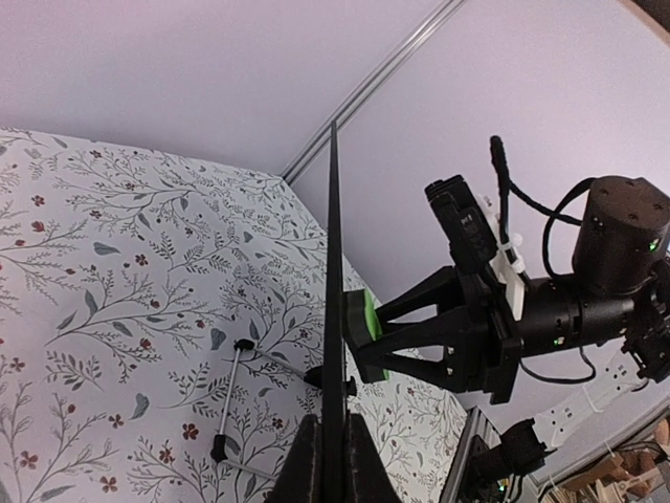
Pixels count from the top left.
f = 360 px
Q1. How far are pixel <81, 364> and pixel <267, 216> from each other in metres? A rough figure will do. Answer in JSON.
A1. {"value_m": 0.47}

Q2. Camera distance of pixel <81, 364> in metres? A rough figure will do. Answer in JSON.
A2. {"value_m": 0.24}

Q3. Need depth of pixel <393, 471> from the camera. Use metres. A rough figure will do. Answer in JSON.
A3. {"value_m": 0.40}

Q4. I want the one farther from the camera, pixel <489, 444> or pixel <150, 174>. Answer in JSON.
A4. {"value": "pixel <489, 444>"}

Q5. How far is it from pixel <393, 471> over to pixel <489, 444> in metres? A rough figure will do. Answer in JSON.
A5. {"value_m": 0.36}

Q6. Range to pixel <596, 52> in metres? A rough figure will do. Answer in JSON.
A6. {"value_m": 0.55}

Q7. Less than 0.6 meters between the lens and pixel <177, 57>? Answer in JSON.
A7. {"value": true}

Q8. What's the straight distance from pixel <596, 52> over to pixel <177, 57> in metres? A rough figure will do. Answer in JSON.
A8. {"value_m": 0.83}

